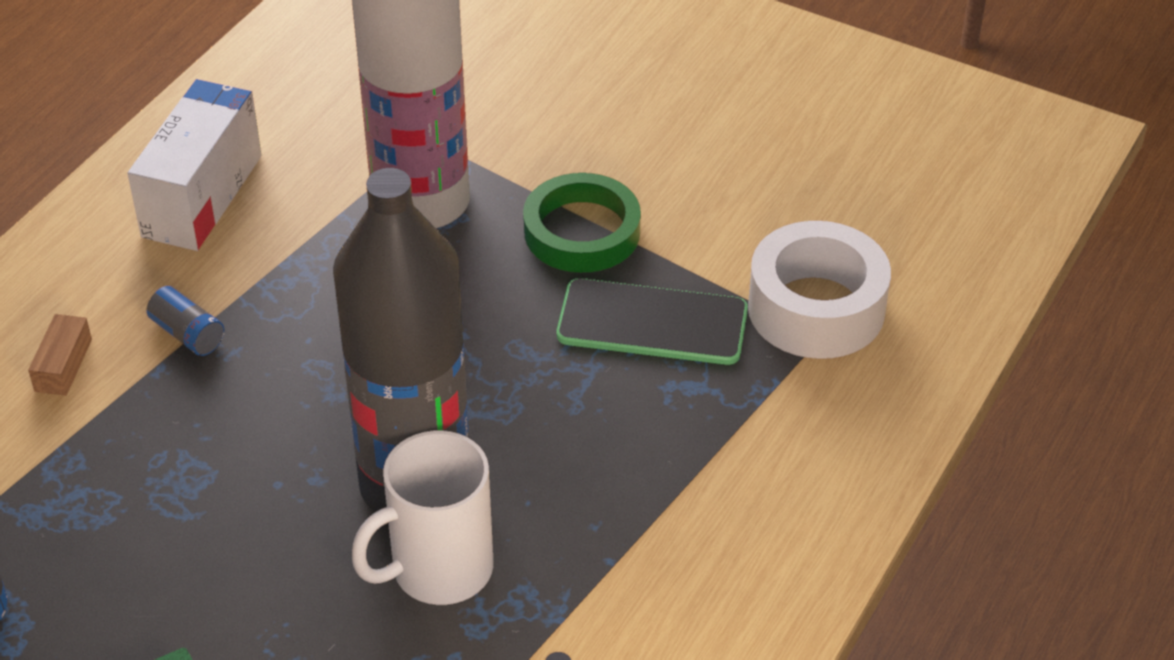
Between the phone at (652, 321) and the mug at (434, 537), the one that comes first in depth is the mug.
From the lens, pixel (195, 496) is about 1.60 m away.
Relative to the camera, pixel (810, 276) sits at a depth of 1.77 m.
Between pixel (377, 7) and pixel (891, 654), the one more in the foreground is pixel (377, 7).
Measured from the camera, pixel (241, 650) is 1.50 m away.
From where the picture was taken, pixel (881, 277) is about 1.70 m away.
In camera coordinates, pixel (426, 181) has a depth of 1.77 m.
From pixel (810, 276) to the mug at (434, 537) it is 0.47 m.
